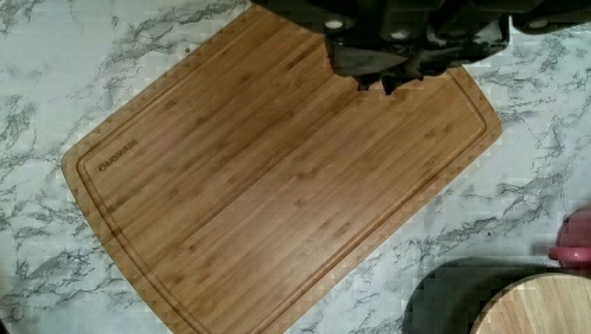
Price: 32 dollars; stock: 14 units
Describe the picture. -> A rectangular wooden board with a groove around its edge lies on a white and grey marbled surface beneath a black gripper, with a round light wooden object and a red item partly visible at the lower right.
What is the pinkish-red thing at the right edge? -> It is a shiny pinkish-red object that is only partly in view, so it's unclear exactly what it is.
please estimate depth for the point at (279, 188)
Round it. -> 0.46 m.
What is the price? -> 32 dollars
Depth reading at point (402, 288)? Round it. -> 0.46 m.
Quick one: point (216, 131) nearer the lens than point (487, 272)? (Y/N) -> N.
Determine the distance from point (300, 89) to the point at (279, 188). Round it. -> 0.11 m.
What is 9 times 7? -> 63
